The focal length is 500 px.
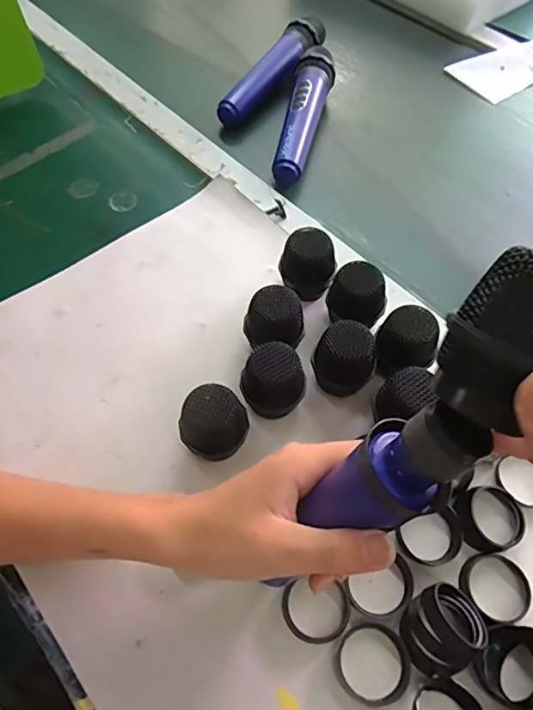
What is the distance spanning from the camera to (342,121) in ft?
1.95

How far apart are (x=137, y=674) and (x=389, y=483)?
0.702ft

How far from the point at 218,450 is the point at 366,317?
156 millimetres

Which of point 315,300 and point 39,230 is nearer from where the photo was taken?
point 315,300

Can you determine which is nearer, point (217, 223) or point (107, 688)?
point (107, 688)

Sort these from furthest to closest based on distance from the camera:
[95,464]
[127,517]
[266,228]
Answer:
1. [266,228]
2. [95,464]
3. [127,517]

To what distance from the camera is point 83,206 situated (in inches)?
19.93

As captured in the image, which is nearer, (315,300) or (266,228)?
(315,300)

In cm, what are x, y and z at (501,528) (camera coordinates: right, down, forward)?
(16.1, 11.9, 33.9)

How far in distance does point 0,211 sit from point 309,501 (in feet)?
1.47

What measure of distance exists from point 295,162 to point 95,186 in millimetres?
212

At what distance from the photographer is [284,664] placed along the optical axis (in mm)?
308

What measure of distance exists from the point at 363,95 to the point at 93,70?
1.116 ft

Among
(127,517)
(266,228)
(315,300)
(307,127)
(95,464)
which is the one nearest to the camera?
(127,517)

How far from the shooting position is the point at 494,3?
2.193 ft

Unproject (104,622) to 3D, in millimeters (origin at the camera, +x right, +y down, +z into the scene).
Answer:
(-105, 173, 320)

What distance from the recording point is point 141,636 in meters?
0.32

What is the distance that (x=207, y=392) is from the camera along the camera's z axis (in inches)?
13.42

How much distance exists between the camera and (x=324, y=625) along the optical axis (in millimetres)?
314

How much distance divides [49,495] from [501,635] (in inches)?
11.42

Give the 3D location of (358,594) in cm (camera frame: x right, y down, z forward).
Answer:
(6.0, 15.8, 32.7)

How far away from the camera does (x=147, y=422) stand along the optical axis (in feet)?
1.29

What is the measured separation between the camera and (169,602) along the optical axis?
325 millimetres
